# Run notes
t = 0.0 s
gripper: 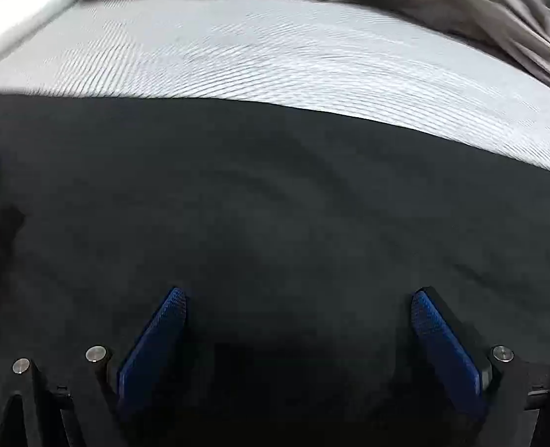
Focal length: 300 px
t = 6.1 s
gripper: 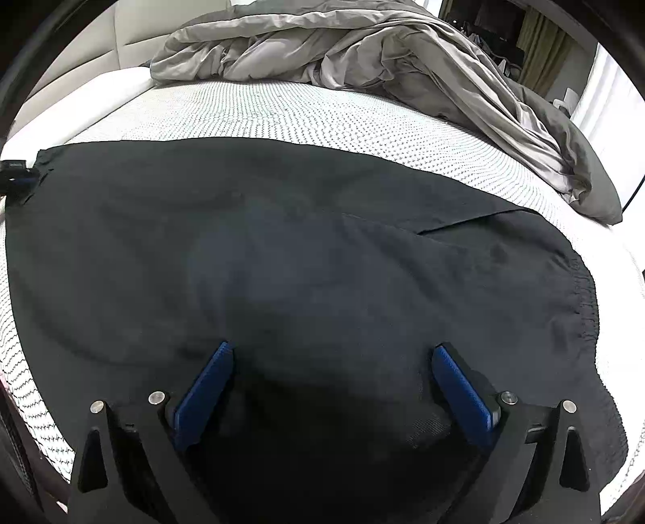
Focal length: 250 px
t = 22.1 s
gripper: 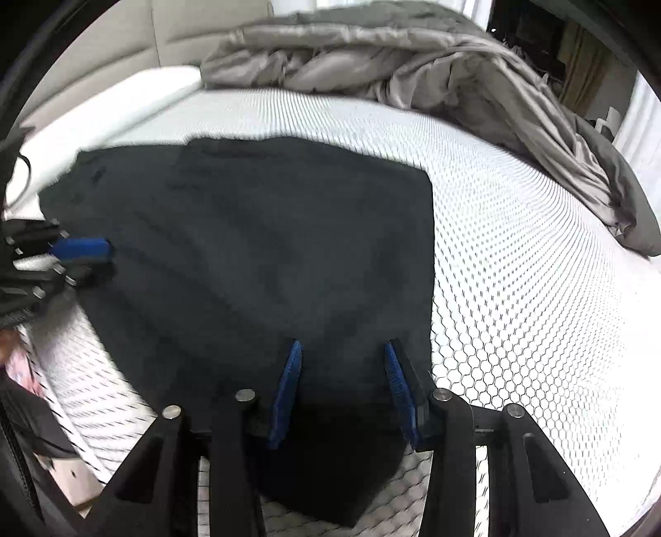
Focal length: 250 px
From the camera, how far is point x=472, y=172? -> ~30.7 cm.
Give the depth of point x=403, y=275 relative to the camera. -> ~16.0 cm.
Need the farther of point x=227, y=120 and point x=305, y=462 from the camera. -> Point x=227, y=120.
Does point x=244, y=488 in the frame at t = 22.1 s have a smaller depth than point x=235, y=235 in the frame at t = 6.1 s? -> Yes.
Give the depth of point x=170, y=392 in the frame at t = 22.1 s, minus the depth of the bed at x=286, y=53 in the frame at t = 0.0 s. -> -18.4 cm.
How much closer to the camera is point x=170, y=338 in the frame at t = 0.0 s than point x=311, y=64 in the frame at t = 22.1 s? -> 31.7 cm.
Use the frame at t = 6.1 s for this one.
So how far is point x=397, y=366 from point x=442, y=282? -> ~6.6 cm.
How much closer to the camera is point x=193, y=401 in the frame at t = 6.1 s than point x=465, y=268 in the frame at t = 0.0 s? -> 6.0 cm.
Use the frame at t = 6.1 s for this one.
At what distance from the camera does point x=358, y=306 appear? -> ~13.1 cm.
